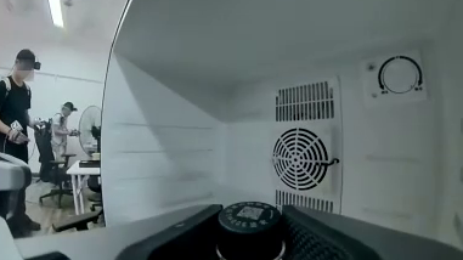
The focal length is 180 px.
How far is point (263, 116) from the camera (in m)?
0.296
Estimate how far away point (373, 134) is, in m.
0.184
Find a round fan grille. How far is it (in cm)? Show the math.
Location: (303, 156)
Edges: (281, 132), (319, 186)
Size in the image = √((319 - 281)² + (186 - 132)²) = 66 px
True size ≈ 9.0 cm
Distance = focal length · true size / size in the image = 180 · 9.0 / 66 = 24.5 cm
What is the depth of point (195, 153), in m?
0.316
